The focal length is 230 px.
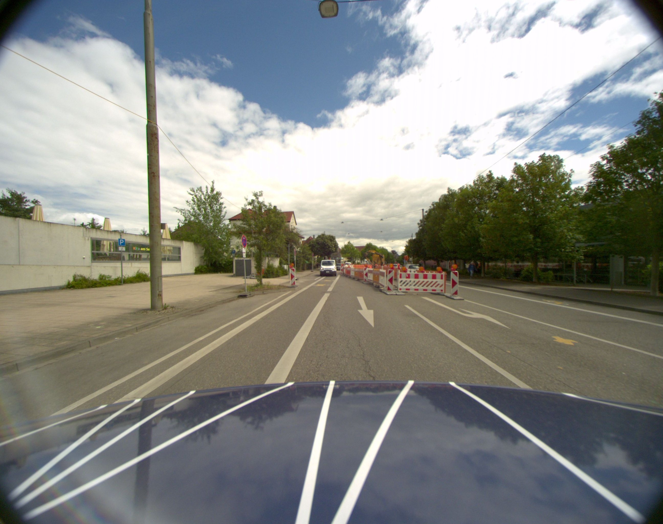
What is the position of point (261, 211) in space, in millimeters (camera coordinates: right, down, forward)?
(-4164, -3067, 13584)

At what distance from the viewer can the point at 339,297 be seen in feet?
37.8

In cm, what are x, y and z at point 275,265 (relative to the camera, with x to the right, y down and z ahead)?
(-598, 14, 2435)

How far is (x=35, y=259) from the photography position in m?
11.5

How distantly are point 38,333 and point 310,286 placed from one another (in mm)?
12806

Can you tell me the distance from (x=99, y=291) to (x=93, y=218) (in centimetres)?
7407

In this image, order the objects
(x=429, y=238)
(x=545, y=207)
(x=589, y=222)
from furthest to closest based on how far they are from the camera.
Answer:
1. (x=429, y=238)
2. (x=545, y=207)
3. (x=589, y=222)

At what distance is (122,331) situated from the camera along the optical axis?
567cm

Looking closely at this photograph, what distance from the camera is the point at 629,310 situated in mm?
8120

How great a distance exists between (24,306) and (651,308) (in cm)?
2175

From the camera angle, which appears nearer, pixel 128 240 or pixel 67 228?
pixel 67 228

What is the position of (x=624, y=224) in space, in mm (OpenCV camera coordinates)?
(11831, -1635, 9449)

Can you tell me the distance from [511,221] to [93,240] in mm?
26788

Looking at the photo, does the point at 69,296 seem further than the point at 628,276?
No

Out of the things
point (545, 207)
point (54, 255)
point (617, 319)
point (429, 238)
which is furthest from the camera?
point (429, 238)

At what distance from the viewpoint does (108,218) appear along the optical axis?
18.4m

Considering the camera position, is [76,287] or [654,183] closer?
[654,183]

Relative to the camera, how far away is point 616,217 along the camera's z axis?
10.5 metres

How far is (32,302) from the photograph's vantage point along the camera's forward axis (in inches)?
337

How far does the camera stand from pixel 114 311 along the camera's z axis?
751 centimetres

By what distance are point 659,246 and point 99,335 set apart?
19.5 meters

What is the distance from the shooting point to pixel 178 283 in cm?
1604

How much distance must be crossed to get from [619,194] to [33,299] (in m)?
27.1
